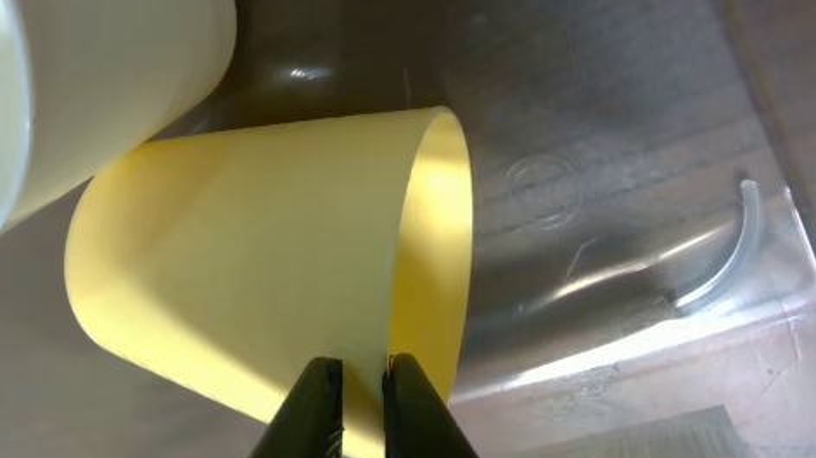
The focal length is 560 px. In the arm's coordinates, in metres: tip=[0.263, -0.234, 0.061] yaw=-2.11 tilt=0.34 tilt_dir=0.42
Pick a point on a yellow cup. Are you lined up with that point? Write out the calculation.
Yellow cup: at (270, 244)
Going straight down, the gripper lands at: (409, 258)
Error right in the image ≈ -0.016 m
Error up in the image ≈ 0.021 m
Image right, in the arm's axes = (cos(yaw), sin(yaw)) = (cos(-2.11), sin(-2.11)) = (-0.513, -0.858)
Image up, in the arm's axes = (-sin(yaw), cos(yaw)) = (0.858, -0.513)
Move = error right * image right + error up * image up = -0.016 * (-0.513, -0.858) + 0.021 * (0.858, -0.513) = (0.026, 0.003) m
Goal = tip + move = (0.263, -0.234) + (0.026, 0.003) = (0.289, -0.231) m
Length of the move = sqrt(0.026^2 + 0.003^2) = 0.026 m
Lined up (within 0.02 m)? 0.026 >= 0.02, so no
